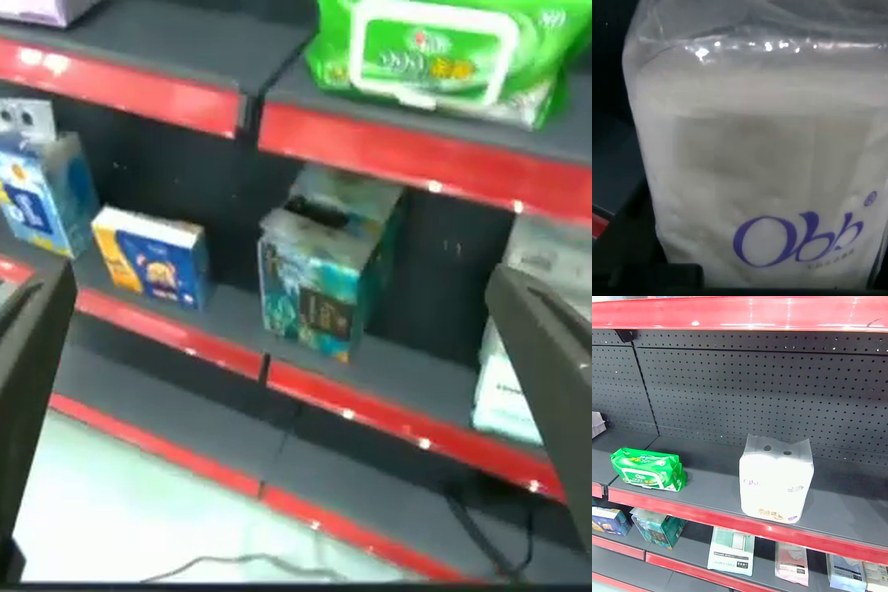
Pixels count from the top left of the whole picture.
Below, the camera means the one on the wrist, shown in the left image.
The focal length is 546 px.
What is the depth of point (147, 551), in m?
1.039
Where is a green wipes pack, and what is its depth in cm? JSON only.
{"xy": [466, 60], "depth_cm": 39.2}
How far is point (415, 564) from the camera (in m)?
0.950
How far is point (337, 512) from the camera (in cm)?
96.5
